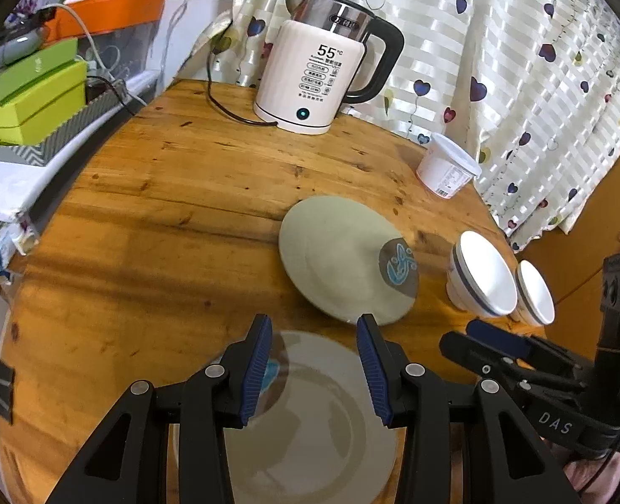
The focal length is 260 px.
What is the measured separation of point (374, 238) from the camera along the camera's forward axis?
0.906 feet

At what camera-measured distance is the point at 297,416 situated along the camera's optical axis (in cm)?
15.3

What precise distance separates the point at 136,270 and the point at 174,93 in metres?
0.380

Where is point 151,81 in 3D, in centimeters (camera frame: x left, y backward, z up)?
(35.4, -40.1, 38.3)

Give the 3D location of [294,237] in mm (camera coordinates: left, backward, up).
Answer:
(14, -231, 13)

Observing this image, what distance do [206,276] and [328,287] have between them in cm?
10.4

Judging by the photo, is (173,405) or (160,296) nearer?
(173,405)

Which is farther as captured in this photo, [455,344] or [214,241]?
[214,241]

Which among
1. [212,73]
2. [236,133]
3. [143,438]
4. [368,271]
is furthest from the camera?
[212,73]

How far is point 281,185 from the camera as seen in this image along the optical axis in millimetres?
294

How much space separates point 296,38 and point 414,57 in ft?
1.169

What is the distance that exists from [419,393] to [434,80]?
2.262 feet

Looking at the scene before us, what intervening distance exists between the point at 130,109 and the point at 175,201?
0.308 m

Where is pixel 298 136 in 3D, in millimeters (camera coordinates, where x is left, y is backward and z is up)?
(19, -380, 183)

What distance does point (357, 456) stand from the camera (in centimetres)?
14.2

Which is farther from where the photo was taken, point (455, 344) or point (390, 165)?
point (390, 165)

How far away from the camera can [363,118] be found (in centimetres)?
53.8

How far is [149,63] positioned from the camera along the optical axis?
1.321 feet

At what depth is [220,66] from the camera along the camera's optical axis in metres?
0.447

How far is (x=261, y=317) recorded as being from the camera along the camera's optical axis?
114 mm

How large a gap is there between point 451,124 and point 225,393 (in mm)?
773

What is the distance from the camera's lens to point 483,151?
0.615 meters

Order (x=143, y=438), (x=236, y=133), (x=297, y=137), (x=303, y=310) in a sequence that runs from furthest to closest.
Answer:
(x=297, y=137)
(x=236, y=133)
(x=303, y=310)
(x=143, y=438)
